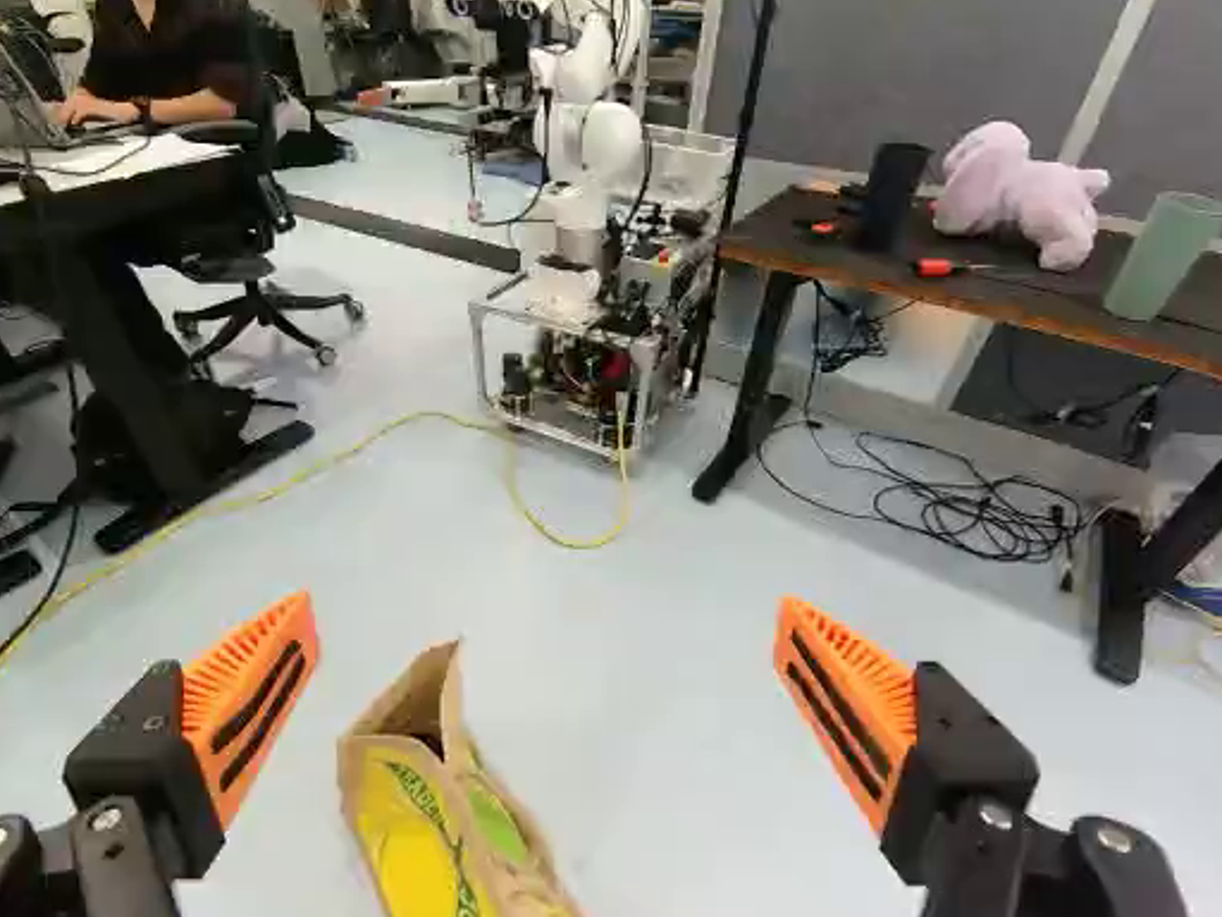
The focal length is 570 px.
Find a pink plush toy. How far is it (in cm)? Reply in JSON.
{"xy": [1025, 192], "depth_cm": 95.8}
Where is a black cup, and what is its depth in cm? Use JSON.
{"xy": [896, 197], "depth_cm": 97.3}
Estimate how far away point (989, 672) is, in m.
1.09
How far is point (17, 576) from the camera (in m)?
1.23
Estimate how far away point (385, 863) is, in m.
0.80
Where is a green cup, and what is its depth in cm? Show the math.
Position in the image: (1168, 254)
Edge pixels: (1135, 240), (1189, 269)
Size in pixels = sqrt((1189 - 1135)**2 + (269 - 240)**2) = 61 px
True size ~ 8.1 cm
Depth = focal length * true size / size in pixels = 570 * 8.1 / 61 = 75.7 cm
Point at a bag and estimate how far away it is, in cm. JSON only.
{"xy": [466, 875], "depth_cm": 64.2}
